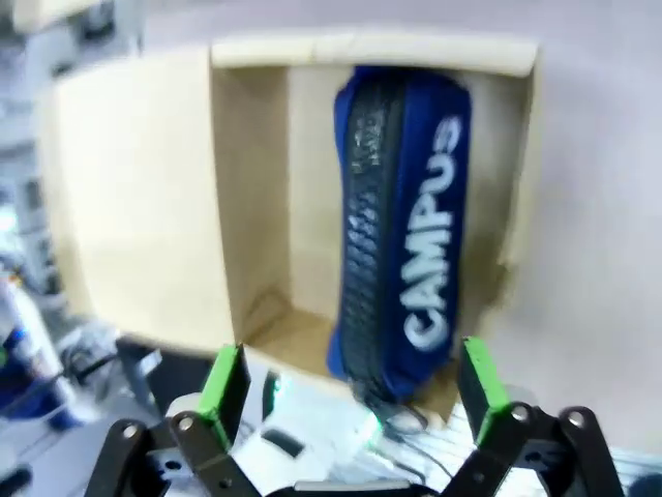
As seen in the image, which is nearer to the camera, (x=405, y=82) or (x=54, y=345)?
(x=405, y=82)

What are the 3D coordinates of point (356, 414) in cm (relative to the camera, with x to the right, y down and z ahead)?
(3.5, 21.8, 48.8)

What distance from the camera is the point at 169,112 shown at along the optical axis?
22.9cm

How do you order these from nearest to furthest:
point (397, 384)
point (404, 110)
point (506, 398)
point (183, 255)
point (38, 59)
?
point (506, 398) → point (404, 110) → point (397, 384) → point (183, 255) → point (38, 59)

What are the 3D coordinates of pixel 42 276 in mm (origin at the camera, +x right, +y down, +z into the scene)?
(-1291, 94, 1344)

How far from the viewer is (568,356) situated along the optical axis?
0.258m

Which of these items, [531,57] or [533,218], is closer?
[531,57]

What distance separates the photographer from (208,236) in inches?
10.37

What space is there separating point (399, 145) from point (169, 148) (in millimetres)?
162

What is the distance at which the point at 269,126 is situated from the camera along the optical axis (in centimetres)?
27.2

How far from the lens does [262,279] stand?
315 mm

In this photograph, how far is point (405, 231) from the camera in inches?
7.66

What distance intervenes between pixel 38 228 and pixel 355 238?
1.657 metres

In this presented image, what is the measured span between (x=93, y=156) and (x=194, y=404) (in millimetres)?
259

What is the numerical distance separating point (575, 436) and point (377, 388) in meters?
0.159

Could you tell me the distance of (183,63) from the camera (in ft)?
0.693

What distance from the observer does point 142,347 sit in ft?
5.224
